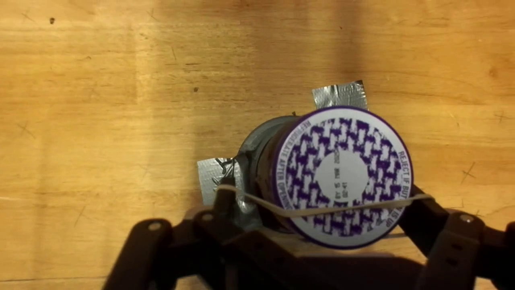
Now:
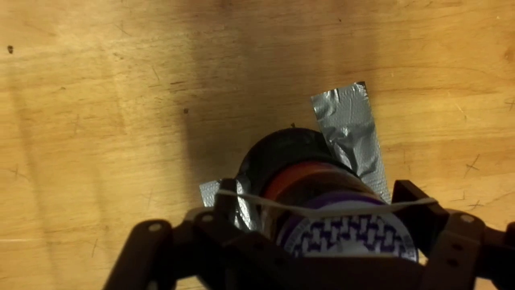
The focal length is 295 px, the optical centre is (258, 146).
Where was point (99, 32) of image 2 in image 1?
[132, 15]
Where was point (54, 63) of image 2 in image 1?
[86, 35]
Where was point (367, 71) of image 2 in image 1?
[364, 72]
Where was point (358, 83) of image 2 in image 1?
[356, 82]
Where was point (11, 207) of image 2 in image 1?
[8, 162]
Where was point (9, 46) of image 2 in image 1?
[52, 18]
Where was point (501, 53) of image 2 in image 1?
[485, 70]
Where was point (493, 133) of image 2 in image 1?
[486, 143]
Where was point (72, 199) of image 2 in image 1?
[70, 162]
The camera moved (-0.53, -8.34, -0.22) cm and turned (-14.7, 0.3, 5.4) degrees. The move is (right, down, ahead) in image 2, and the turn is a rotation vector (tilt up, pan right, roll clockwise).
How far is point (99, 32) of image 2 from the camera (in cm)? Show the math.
In image 1: (132, 15)
Lens distortion: small
Without the rotation = (132, 15) rotated by (14.7, -0.3, -5.4) degrees = (92, -74)
Shift in y = -74 - 32 = -106 px
Pixels from centre = -74 - 146 = -220 px
Depth = (focal length * move down - pixels from centre * move ahead) / shift = (295 * (-8.34) - (-220) * (-0.22)) / (-106) = (-2460.3 - 48.4) / (-106) = -2508.7 / (-106) = 23.7 cm
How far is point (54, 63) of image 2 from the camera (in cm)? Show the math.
In image 1: (86, 35)
Lens distortion: small
Without the rotation = (86, 35) rotated by (14.7, -0.3, -5.4) degrees = (45, -43)
Shift in y = -43 - 63 = -106 px
Pixels from centre = -43 - 146 = -189 px
Depth = (focal length * move down - pixels from centre * move ahead) / shift = (295 * (-8.34) - (-189) * (-0.22)) / (-106) = (-2460.3 - 41.58) / (-106) = -2501.88 / (-106) = 23.6 cm
